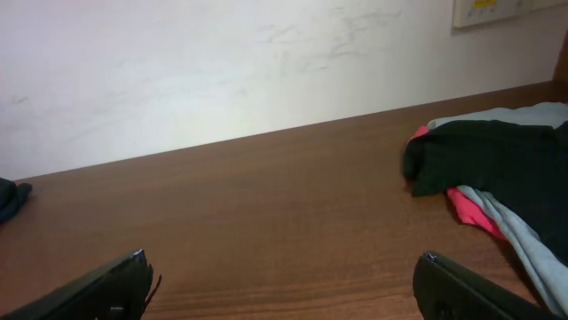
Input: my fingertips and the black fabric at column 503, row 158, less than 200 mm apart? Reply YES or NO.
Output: NO
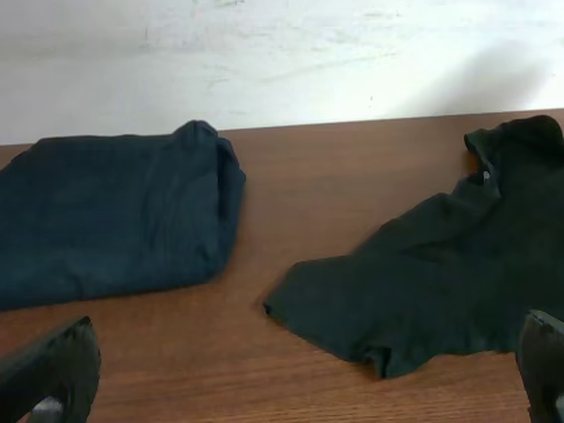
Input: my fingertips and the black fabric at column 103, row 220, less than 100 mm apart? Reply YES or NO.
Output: NO
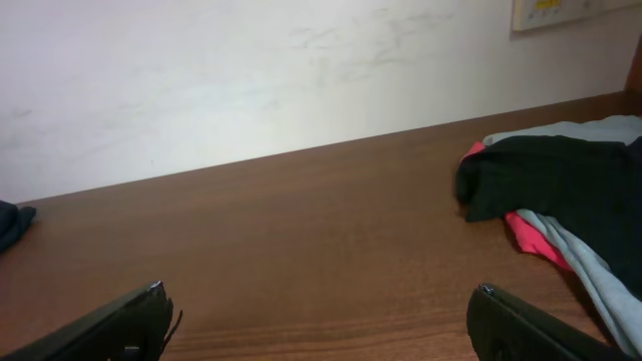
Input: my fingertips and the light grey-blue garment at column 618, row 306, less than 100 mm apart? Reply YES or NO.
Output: NO
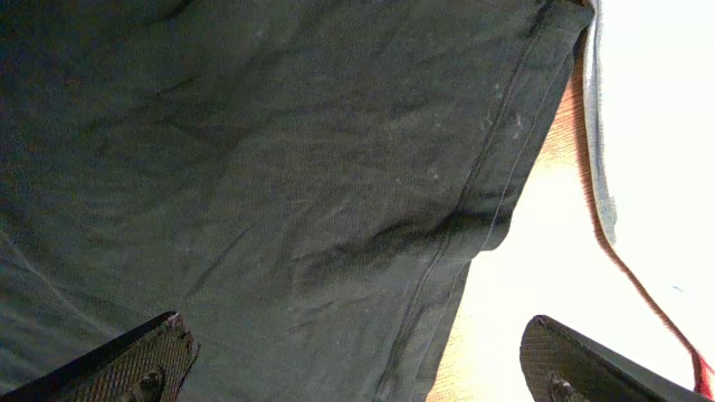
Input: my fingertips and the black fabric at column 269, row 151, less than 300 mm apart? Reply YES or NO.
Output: YES
